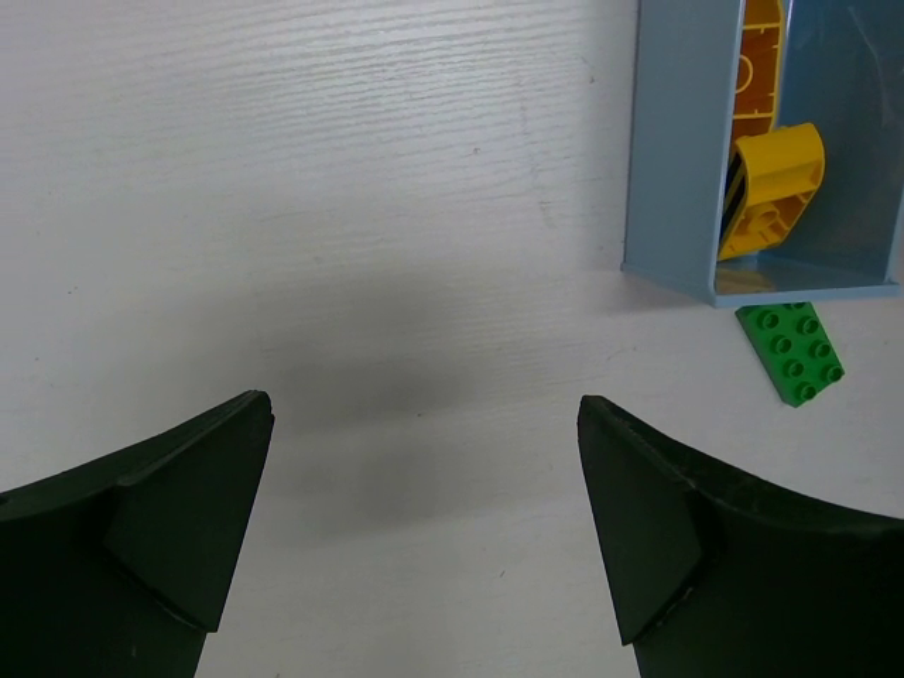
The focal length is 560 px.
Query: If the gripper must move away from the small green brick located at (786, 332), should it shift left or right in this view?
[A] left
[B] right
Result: [A] left
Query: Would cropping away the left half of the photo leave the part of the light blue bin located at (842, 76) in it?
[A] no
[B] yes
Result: [B] yes
